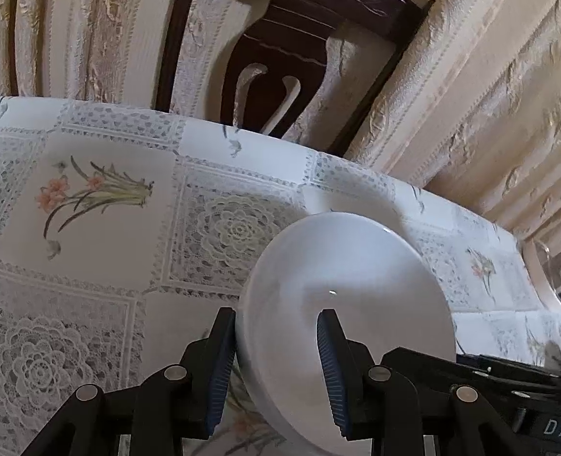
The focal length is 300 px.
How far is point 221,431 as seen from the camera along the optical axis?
0.376ft

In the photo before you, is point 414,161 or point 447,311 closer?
point 447,311

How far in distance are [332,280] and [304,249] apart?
0.04 metres

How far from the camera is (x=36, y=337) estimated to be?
10.1 centimetres

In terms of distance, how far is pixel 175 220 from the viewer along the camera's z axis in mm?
175

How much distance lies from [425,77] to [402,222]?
258 mm

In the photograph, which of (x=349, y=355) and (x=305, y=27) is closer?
(x=349, y=355)

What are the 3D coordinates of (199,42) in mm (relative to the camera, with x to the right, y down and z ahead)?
(-136, -320, 429)

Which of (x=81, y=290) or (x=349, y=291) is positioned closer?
(x=81, y=290)

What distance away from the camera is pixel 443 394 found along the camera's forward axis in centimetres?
6.9

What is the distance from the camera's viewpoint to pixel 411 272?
0.509 feet

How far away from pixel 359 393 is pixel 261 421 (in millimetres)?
77

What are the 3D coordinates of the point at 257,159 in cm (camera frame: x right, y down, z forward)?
(-1.8, -5.3, 22.5)

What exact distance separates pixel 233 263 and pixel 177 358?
0.215 feet

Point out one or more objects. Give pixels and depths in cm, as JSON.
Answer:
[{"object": "floral tablecloth", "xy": [80, 201], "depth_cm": 15.4}]

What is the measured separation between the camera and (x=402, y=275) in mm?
157

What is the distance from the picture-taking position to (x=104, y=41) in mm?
377

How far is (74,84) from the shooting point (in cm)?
35.5
